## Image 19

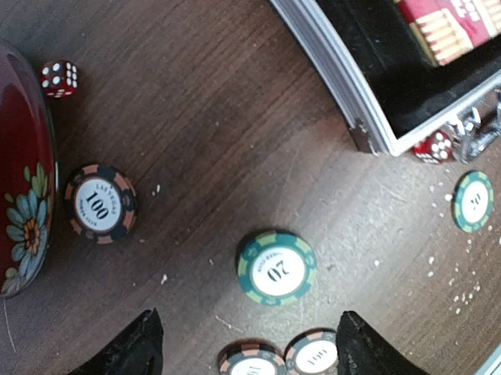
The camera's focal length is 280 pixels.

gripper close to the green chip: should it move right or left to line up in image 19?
Right
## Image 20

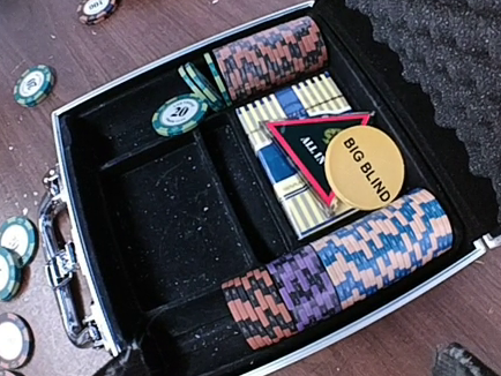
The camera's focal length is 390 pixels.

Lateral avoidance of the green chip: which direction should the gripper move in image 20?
Right
